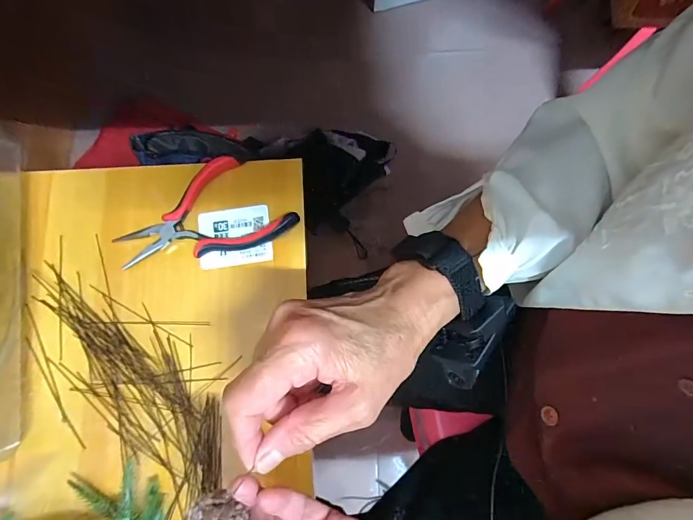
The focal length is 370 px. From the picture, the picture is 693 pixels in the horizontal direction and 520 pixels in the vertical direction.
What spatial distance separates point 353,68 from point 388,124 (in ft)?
0.558

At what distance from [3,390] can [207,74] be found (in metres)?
0.819

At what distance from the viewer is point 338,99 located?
0.938m

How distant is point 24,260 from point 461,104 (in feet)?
3.263

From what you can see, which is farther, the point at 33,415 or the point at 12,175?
the point at 12,175

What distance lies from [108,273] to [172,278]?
0.054 meters

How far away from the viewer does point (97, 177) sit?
321mm

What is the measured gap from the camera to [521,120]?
1.023 m

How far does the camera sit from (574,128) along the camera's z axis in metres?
0.257

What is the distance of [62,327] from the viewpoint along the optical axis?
0.966 ft

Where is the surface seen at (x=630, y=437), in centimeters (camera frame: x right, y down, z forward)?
(17.7, 11.1, 23.1)

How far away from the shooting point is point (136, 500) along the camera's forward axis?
0.873 ft

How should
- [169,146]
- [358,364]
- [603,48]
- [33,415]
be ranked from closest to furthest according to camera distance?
[358,364], [33,415], [169,146], [603,48]

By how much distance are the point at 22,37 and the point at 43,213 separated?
66.5cm

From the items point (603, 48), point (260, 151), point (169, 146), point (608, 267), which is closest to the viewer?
point (608, 267)

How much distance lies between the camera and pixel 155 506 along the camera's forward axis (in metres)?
0.255

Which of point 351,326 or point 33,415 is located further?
point 33,415

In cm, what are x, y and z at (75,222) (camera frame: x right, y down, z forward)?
(-22.9, -3.1, 31.4)

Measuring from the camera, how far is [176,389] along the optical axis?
283 millimetres

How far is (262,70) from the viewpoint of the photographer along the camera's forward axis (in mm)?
871

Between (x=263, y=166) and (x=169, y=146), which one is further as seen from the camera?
(x=169, y=146)

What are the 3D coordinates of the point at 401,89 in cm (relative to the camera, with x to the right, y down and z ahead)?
(14.3, -44.1, 96.2)

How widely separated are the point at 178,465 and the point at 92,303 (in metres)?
0.144
